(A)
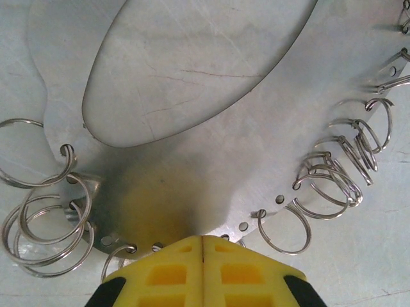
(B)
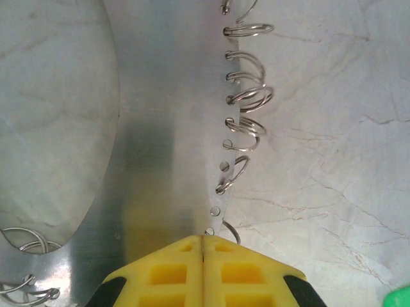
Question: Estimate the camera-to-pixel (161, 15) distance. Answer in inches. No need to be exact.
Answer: 4

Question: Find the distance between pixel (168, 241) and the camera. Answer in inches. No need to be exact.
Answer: 5

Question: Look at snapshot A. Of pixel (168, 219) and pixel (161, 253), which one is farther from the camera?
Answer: pixel (168, 219)

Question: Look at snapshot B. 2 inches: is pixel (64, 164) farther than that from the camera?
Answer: yes

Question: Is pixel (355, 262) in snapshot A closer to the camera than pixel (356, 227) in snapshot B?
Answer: yes

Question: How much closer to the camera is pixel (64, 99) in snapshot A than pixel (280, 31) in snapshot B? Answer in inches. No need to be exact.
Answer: 2

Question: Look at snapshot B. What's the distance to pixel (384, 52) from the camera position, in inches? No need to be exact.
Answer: 6

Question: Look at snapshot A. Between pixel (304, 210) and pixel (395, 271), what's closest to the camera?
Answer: pixel (304, 210)

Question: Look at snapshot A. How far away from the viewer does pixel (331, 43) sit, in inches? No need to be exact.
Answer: 4

